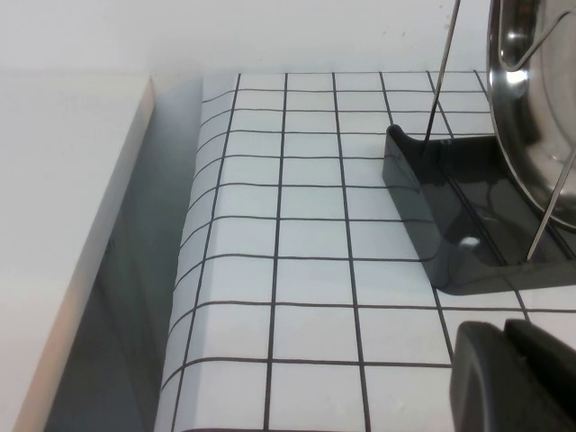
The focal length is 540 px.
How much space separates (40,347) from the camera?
1.004ft

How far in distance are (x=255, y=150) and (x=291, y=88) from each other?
0.404 ft

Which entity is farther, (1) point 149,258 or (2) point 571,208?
(1) point 149,258

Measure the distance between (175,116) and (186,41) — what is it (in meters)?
0.08

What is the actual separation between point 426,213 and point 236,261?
132 millimetres

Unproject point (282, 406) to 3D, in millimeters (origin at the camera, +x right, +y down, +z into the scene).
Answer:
(-1, 98, 293)

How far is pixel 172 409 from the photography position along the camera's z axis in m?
0.30

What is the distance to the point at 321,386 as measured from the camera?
0.30 metres

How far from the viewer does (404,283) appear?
359 mm

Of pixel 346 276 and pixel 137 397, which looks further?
pixel 137 397

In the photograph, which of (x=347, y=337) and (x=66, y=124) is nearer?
(x=347, y=337)

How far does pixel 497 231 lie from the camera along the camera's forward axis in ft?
1.30

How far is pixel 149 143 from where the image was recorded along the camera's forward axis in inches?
24.60

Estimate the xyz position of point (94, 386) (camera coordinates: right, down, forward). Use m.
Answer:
(-0.297, 0.257, 0.859)

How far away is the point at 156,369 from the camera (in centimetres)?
84.5

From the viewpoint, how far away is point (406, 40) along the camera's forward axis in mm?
579

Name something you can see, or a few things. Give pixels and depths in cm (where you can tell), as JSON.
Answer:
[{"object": "white board", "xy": [63, 207], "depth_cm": 40.6}, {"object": "rack", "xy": [441, 217]}]

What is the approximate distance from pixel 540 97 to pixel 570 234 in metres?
0.10
